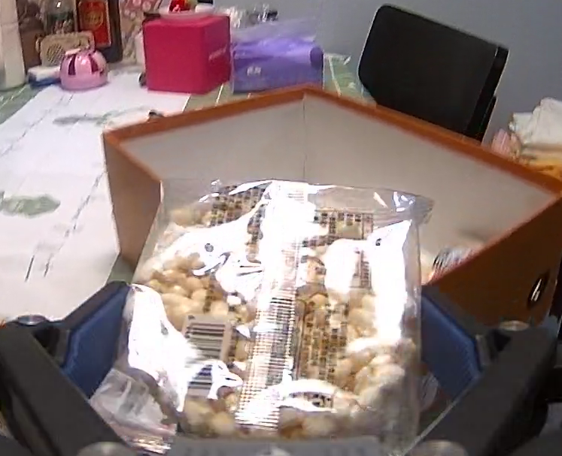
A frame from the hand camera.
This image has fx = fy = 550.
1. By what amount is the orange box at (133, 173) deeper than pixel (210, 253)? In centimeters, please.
24.8
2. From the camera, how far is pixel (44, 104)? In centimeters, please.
87.3
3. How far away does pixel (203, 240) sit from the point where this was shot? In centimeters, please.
14.5
